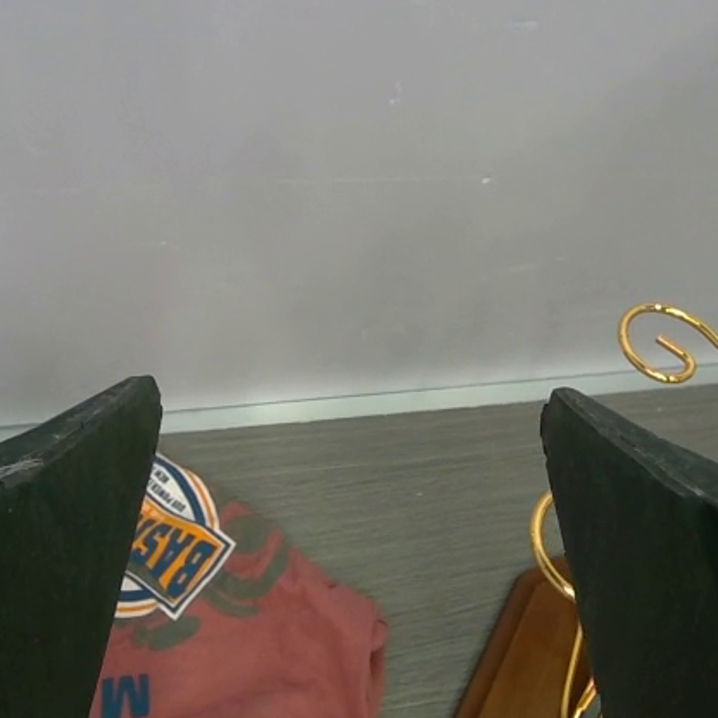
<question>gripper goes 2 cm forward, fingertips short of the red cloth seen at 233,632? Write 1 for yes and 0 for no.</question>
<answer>1</answer>
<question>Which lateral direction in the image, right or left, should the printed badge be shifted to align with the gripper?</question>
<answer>right</answer>
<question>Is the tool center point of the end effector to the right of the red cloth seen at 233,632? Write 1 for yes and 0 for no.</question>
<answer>1</answer>
